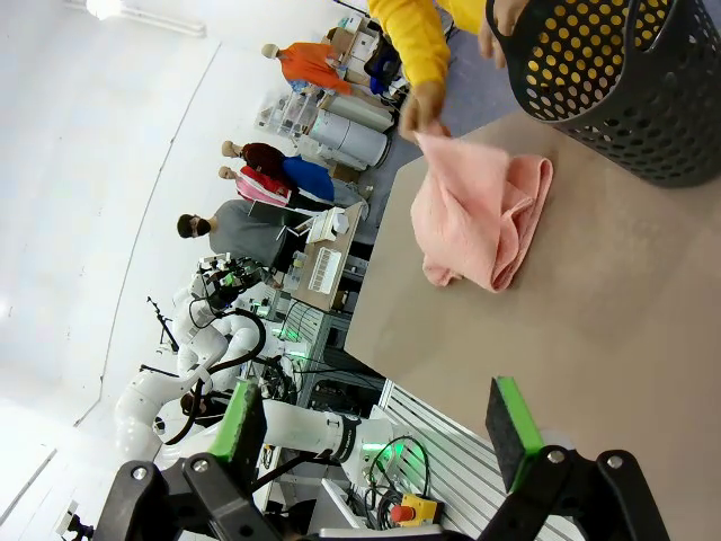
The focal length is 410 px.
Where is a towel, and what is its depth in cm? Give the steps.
Location: (478, 215)
Edge pixels: (468, 278), (486, 145)
Size in the image = √((486 − 468)² + (278 − 145)²) = 134 px
Real size ≈ 21.8 cm
Depth = focal length × real size / size in the image = 410 × 21.8 / 134 = 66.7 cm
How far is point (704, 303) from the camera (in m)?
0.31
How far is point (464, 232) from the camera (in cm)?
64.9
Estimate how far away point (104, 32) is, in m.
3.18
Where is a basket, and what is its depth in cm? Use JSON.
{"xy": [630, 78], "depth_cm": 23.1}
